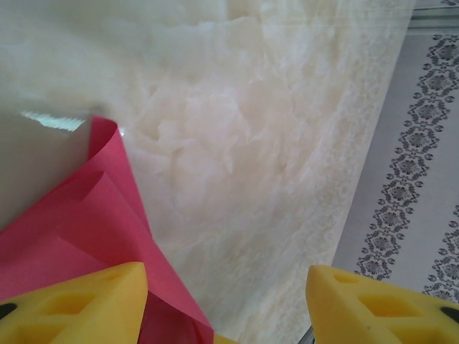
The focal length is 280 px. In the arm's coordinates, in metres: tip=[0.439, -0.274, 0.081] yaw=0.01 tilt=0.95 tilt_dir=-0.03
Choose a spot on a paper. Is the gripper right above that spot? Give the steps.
Paper: pixel (90, 221)
Where the gripper would land: (136, 224)
Error right in the picture ~ -0.017 m
Error up in the picture ~ 0.011 m
Picture right, in the arm's axes = (cos(yaw), sin(yaw)) = (cos(0.01), sin(0.01)) = (1.000, 0.010)
Picture up, in the arm's axes = (-sin(yaw), cos(yaw)) = (-0.010, 1.000)
Move = error right * picture right + error up * picture up = -0.017 * (1.000, 0.010) + 0.011 * (-0.010, 1.000) = (-0.017, 0.011) m
New position = tip + move = (0.439, -0.274) + (-0.017, 0.011) = (0.422, -0.263) m
Distance to move = sqrt((-0.017)**2 + 0.011**2) = 0.02025 m
Lined up (within 0.02 m)? 0.02025 >= 0.02, so no
